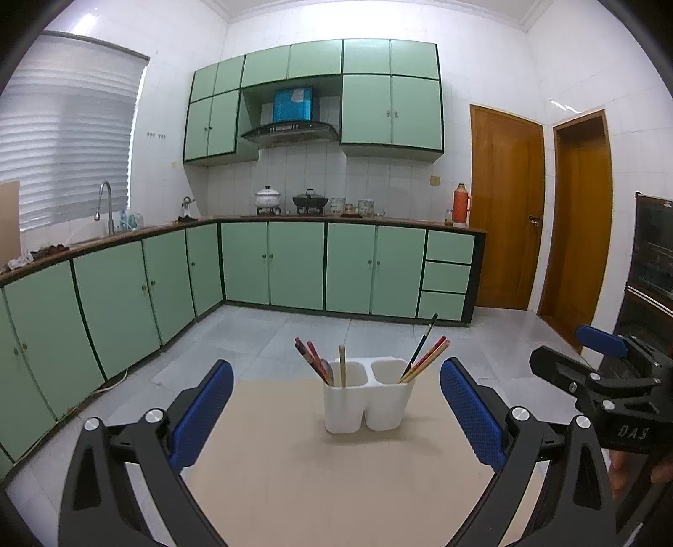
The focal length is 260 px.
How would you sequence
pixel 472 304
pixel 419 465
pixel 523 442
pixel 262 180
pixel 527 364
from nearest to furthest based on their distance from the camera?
1. pixel 523 442
2. pixel 419 465
3. pixel 527 364
4. pixel 472 304
5. pixel 262 180

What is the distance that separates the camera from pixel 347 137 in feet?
5.635

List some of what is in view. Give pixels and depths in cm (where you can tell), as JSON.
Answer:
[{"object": "dark chopstick", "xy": [422, 342]}, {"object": "pale wooden stick", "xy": [342, 364]}, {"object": "grey tiled floor", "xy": [260, 336], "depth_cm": 172.7}, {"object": "beige table", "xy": [336, 484], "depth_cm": 30.7}, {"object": "white two-compartment utensil holder", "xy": [366, 397], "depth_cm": 38.4}, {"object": "dark cabinet", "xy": [652, 269]}]

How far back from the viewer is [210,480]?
280 millimetres

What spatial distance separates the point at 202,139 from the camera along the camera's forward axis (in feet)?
6.136

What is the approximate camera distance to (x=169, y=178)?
1.854 metres

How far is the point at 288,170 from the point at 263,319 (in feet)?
4.647

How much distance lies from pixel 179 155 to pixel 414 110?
211.8cm

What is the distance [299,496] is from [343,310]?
177.4cm

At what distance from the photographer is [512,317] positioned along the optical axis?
2.118 meters

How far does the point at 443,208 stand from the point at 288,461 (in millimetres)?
2331

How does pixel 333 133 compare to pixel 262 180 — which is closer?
pixel 333 133

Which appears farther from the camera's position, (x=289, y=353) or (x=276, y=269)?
(x=276, y=269)

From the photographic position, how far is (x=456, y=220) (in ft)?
6.059

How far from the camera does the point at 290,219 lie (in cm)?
188.9

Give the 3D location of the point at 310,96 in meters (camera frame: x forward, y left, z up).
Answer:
(1.790, 0.228, 1.646)

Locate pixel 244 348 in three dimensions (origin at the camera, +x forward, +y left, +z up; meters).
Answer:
(1.573, 0.600, -0.402)

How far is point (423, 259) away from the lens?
5.947 ft
